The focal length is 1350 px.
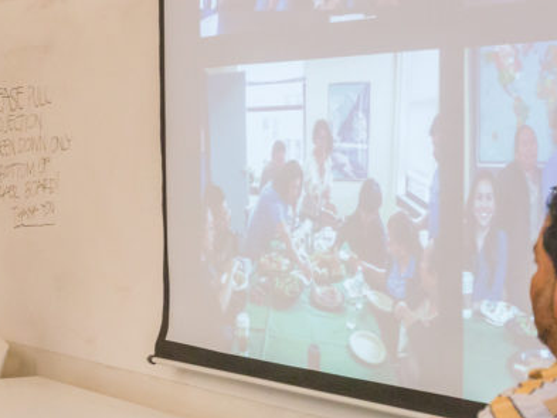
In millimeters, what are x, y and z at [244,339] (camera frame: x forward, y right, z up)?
(3749, -94, -362)

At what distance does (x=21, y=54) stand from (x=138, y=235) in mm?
1039

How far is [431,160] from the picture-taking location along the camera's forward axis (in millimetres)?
3112

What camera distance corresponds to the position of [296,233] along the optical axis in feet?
11.6

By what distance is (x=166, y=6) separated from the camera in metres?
4.03

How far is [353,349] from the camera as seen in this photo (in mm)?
3360

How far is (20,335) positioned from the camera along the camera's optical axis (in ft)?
16.3

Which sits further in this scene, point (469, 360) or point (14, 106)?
point (14, 106)

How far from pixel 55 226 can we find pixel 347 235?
1648 mm

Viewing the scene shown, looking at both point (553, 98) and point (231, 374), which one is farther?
point (231, 374)

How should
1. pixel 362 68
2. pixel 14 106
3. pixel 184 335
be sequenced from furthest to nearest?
pixel 14 106, pixel 184 335, pixel 362 68

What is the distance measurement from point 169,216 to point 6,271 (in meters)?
1.24

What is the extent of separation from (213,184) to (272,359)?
0.55 m

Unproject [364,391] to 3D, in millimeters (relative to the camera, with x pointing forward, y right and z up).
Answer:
(3306, 212, -448)

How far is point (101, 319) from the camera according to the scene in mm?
4475

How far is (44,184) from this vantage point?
15.7 ft

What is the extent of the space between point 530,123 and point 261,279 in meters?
1.08

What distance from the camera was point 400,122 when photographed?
3.21 meters

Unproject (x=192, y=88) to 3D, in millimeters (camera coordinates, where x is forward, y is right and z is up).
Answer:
(3935, -252, 352)

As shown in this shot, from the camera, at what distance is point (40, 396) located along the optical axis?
13.9 feet

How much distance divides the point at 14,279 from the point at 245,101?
5.36ft

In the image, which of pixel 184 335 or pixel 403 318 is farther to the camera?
pixel 184 335

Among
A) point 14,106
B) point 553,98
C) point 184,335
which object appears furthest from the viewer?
point 14,106
